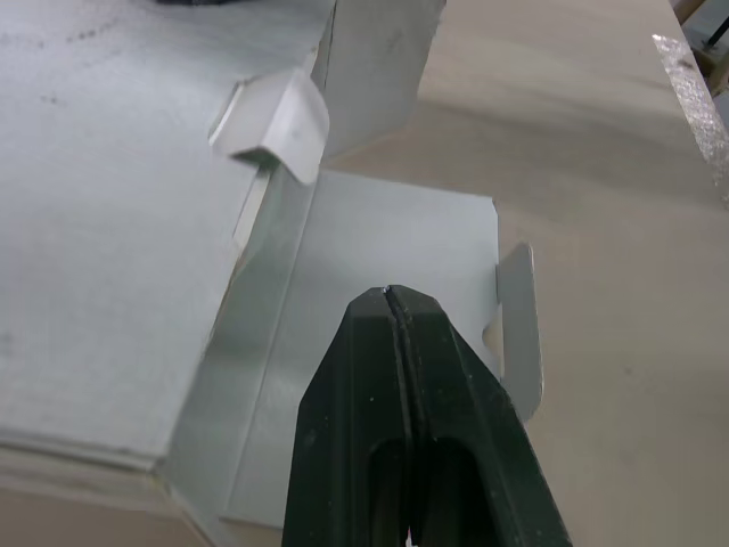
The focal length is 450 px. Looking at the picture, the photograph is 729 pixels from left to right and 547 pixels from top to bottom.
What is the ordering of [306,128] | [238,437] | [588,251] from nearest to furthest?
[306,128] → [238,437] → [588,251]

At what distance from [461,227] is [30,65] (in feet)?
0.513

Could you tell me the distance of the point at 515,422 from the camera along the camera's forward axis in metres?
0.061

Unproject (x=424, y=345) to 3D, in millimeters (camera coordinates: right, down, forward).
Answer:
(9, 11, 69)

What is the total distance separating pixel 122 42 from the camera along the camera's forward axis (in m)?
0.099

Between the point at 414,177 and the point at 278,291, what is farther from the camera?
the point at 414,177

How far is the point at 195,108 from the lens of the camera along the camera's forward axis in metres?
0.092

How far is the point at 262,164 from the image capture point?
0.087m

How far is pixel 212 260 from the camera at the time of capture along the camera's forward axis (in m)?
0.070

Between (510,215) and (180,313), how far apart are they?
6.89 inches

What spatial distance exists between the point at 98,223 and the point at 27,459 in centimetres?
3.5

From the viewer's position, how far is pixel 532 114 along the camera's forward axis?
260mm

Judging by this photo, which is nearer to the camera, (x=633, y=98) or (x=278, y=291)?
(x=278, y=291)

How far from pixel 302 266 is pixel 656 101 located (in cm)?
28.2

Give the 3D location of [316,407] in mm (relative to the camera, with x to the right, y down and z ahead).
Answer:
(-7, 20, 65)

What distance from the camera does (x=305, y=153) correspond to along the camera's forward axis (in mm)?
94

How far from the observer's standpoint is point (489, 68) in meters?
0.282

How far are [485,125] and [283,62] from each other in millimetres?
166

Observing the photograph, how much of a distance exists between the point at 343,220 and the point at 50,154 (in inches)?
4.75

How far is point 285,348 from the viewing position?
14.9 cm

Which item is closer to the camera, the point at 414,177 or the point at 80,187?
the point at 80,187

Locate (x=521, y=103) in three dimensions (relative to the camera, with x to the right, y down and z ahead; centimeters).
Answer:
(9.5, -10.3, 26.6)

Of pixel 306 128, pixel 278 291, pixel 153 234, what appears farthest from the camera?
pixel 278 291
